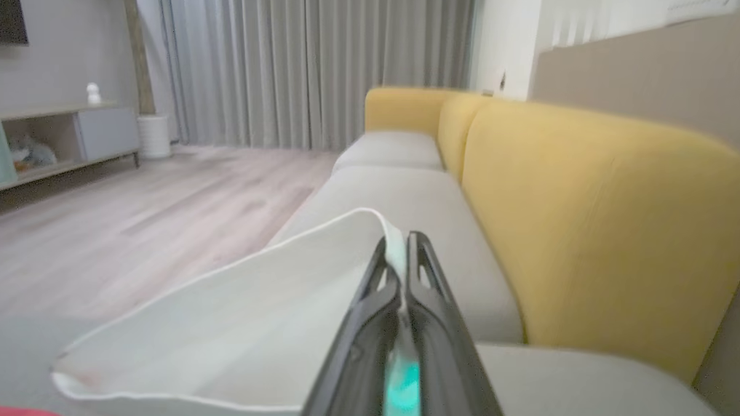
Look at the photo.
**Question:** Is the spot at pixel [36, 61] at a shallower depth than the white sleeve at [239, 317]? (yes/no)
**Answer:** No

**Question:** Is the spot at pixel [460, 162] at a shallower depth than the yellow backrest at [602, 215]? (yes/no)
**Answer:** No

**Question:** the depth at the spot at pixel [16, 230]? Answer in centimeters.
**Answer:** Estimated at 180.8 centimeters.

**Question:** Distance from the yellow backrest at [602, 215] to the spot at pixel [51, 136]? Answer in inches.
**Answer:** I'd say 121.0 inches.

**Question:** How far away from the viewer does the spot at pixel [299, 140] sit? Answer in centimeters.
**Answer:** Somewhere near 386.5 centimeters.

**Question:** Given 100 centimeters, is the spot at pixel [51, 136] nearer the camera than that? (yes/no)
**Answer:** No

